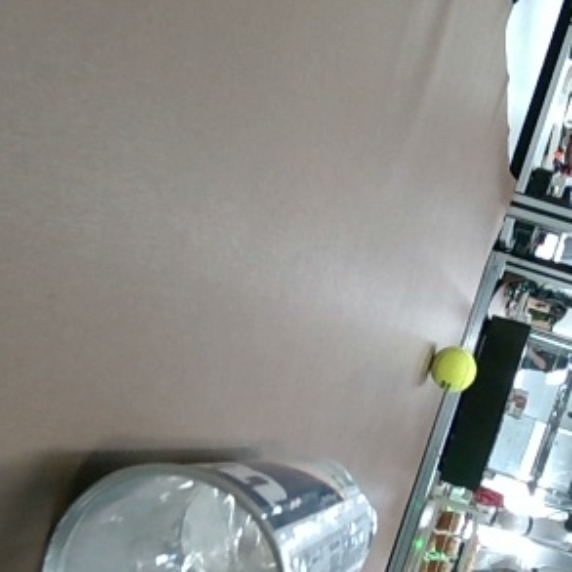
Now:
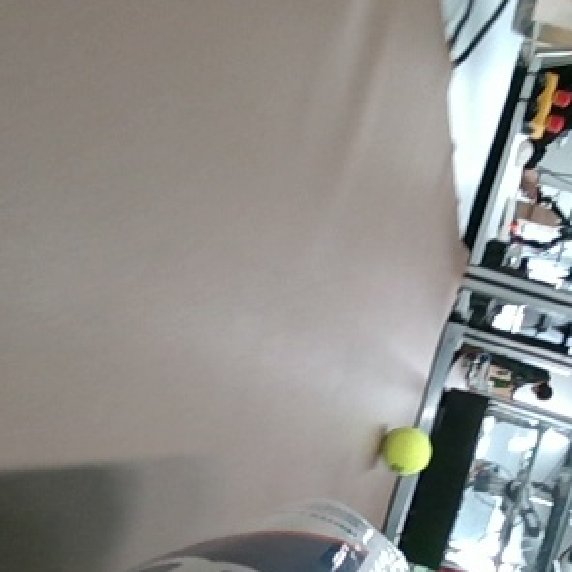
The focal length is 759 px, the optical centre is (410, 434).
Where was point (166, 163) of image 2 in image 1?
[302, 109]
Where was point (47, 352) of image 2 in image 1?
[226, 255]
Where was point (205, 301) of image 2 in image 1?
[317, 221]
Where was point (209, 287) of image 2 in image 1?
[320, 209]
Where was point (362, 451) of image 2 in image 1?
[413, 368]
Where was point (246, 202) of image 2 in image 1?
[349, 138]
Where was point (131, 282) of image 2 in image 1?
[275, 203]
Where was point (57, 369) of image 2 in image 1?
[230, 268]
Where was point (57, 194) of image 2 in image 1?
[241, 137]
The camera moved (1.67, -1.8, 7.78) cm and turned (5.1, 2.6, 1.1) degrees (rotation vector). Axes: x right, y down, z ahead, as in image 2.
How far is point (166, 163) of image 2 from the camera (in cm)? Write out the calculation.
Match in image 1: (302, 109)
Lens distortion: small
Corrected for the turn = (302, 109) rotated by (-5.1, -2.6, -1.1) degrees = (265, 186)
Shift in x = 265 - 166 = 99 px
Pixels from centre = 265 - 410 = -145 px
Depth = (focal length · move right - pixels from centre · move ahead) / shift = (759 · 1.67 - (-145) · 7.78) / 99 = (1267.53 - (-1128.1)) / 99 = 2395.63 / 99 = 24.2 cm
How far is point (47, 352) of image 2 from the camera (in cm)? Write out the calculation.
Match in image 1: (226, 255)
Lens distortion: small
Corrected for the turn = (226, 255) rotated by (-5.1, -2.6, -1.1) degrees = (190, 327)
Shift in x = 190 - 47 = 143 px
Pixels from centre = 190 - 410 = -220 px
Depth = (focal length · move right - pixels from centre · move ahead) / shift = (759 · 1.67 - (-220) · 7.78) / 143 = (1267.53 - (-1711.6)) / 143 = 2979.13 / 143 = 20.8 cm
